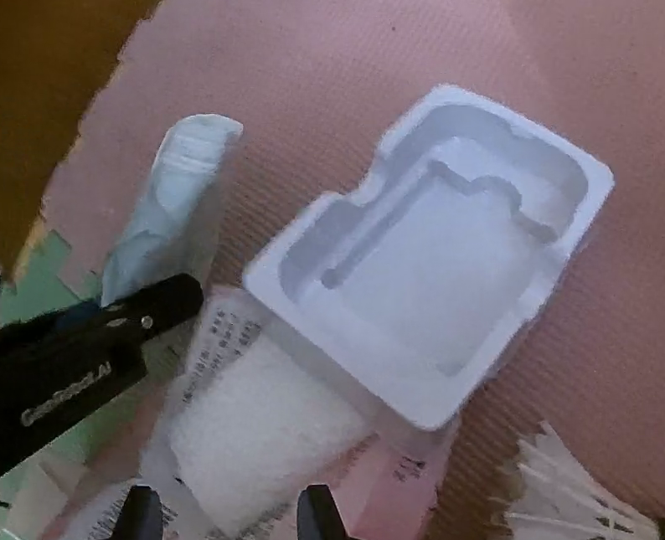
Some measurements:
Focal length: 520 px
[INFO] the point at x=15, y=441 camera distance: 12.3 cm.
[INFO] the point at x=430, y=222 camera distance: 19.0 cm.
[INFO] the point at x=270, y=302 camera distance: 16.9 cm.
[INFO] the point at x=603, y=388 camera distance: 18.4 cm.
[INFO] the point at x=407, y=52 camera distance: 24.6 cm.
